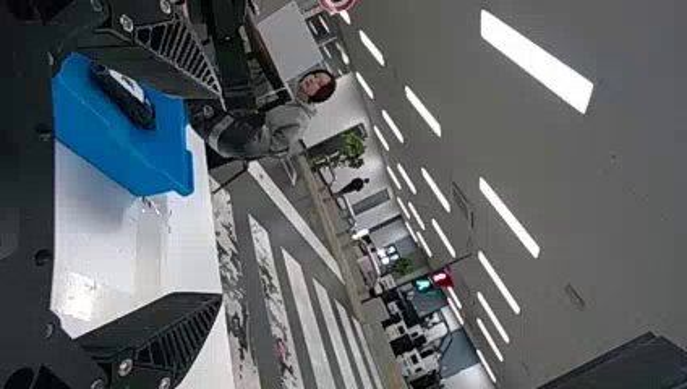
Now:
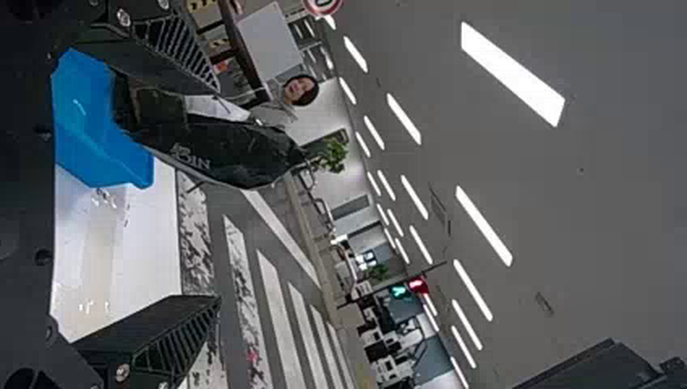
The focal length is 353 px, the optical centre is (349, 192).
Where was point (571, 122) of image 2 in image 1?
[598, 109]
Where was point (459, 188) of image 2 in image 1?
[482, 180]
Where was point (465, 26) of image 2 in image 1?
[485, 13]
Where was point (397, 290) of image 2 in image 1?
[421, 284]
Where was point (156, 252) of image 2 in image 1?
[197, 255]
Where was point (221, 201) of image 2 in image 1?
[245, 201]
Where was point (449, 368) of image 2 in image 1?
[475, 361]
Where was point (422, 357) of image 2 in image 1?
[447, 350]
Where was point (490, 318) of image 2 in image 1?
[517, 311]
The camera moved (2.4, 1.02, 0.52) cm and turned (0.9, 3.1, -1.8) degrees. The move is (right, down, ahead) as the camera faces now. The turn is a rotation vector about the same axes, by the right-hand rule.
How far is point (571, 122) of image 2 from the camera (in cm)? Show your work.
Match in image 1: (598, 109)
Lens distortion: small
Corrected for the turn = (598, 109) rotated by (-0.9, -3.1, 1.8) degrees = (572, 125)
Disparity in y = 125 − 122 = 3 px, too small to triangulate
Depth by eye ≈ 246.0 cm
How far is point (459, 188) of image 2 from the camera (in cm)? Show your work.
Match in image 1: (482, 180)
Lens distortion: small
Corrected for the turn = (482, 180) rotated by (-0.9, -3.1, 1.8) degrees = (461, 190)
Disparity in x = 461 − 459 = 2 px, too small to triangulate
Depth by eye ≈ 488.9 cm
